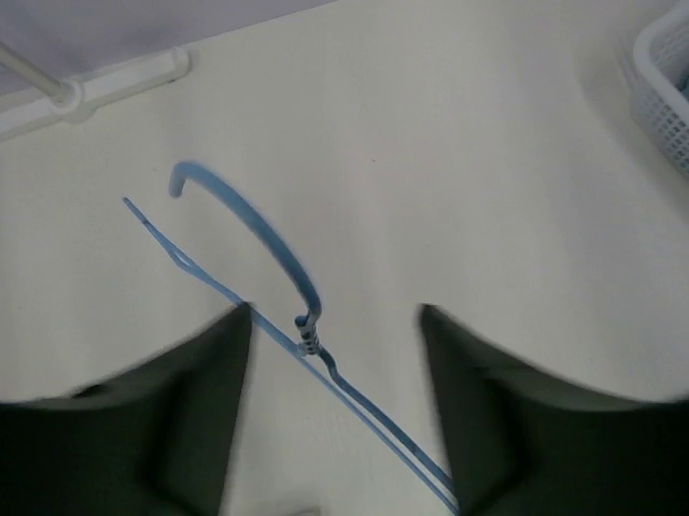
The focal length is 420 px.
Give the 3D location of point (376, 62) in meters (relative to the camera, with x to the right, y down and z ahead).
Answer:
(0.040, -0.264, 0.552)

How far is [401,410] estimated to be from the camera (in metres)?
0.459

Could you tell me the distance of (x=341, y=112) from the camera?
1.789ft

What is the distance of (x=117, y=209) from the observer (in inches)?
22.36

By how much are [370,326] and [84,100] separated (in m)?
0.510

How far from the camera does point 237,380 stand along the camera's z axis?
13.7 centimetres

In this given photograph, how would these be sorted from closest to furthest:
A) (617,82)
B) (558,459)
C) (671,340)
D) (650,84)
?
(558,459) < (650,84) < (671,340) < (617,82)

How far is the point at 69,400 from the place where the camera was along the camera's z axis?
6.7 centimetres

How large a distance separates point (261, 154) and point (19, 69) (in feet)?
1.017

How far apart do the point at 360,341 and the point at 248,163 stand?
0.894 ft

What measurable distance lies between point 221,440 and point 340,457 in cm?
37.5

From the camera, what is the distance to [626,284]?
450 mm

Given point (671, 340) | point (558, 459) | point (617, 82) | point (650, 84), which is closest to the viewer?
point (558, 459)

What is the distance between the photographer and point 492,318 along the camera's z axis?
1.522 feet

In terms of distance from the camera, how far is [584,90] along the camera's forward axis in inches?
19.72

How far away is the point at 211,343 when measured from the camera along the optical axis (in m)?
0.113

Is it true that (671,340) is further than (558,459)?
Yes

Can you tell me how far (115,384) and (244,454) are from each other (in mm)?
446

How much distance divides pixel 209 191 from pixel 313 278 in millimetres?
187

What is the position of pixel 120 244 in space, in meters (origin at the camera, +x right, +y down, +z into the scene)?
(-0.302, -0.023, 0.556)

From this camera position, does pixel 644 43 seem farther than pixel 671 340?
No

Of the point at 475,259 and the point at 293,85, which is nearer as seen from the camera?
the point at 475,259

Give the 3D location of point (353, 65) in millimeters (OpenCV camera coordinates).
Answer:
(10, -263, 557)
